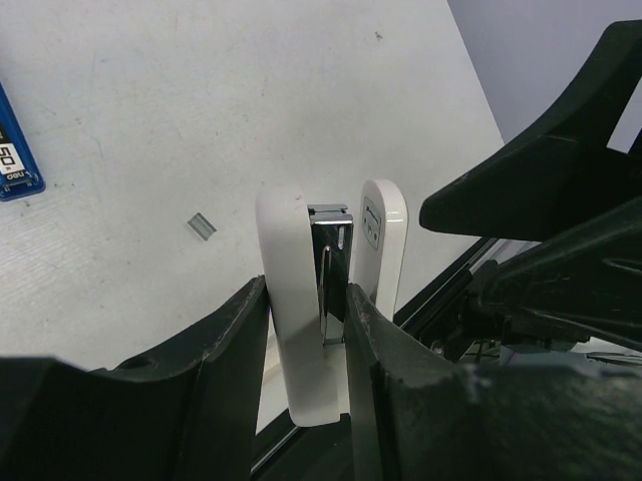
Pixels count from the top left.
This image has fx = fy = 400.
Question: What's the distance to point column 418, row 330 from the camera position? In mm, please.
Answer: Roughly 484 millimetres

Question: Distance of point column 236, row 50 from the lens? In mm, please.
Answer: Roughly 398 millimetres

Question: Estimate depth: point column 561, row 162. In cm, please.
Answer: Roughly 17.0 centimetres

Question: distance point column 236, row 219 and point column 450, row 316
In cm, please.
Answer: Roughly 30.6 centimetres

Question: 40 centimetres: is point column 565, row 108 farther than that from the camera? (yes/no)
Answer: No

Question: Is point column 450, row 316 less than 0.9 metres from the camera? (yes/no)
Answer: Yes

